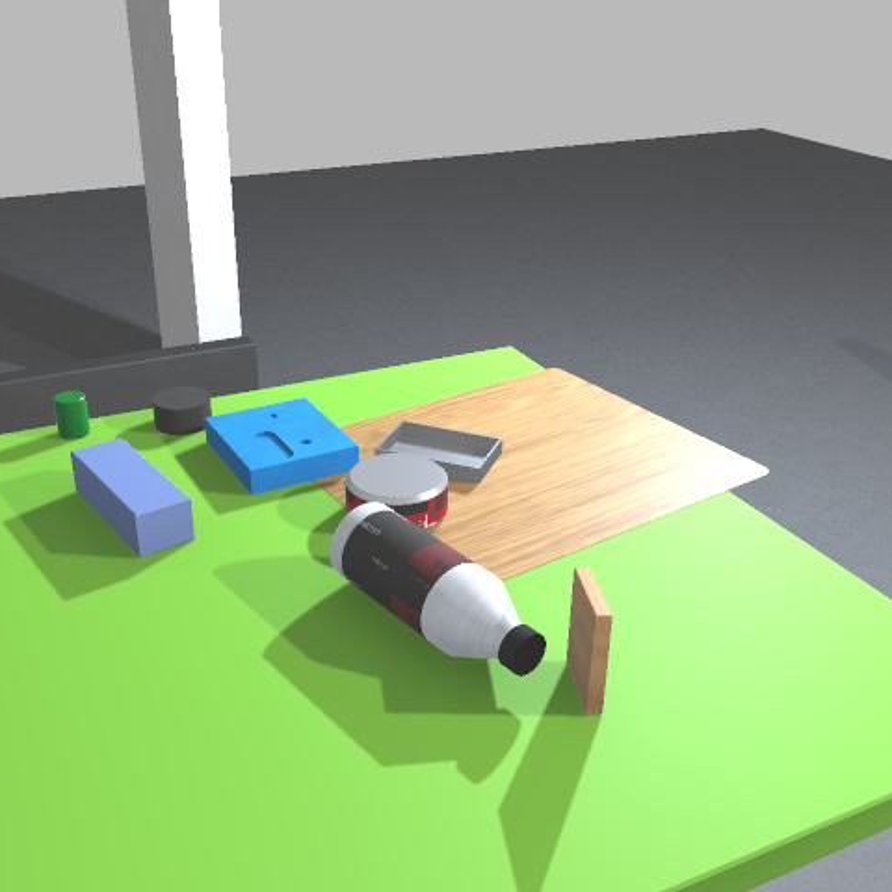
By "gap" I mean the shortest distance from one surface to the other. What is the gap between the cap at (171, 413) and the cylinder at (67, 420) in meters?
0.061
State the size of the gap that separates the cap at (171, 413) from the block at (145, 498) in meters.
0.087
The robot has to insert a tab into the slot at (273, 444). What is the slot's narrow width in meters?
0.020
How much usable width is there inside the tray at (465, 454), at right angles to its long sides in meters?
0.061
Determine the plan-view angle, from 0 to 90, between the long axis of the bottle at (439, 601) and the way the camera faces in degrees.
41
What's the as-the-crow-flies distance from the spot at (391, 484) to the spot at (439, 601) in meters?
0.189
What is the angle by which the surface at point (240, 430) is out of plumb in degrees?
90
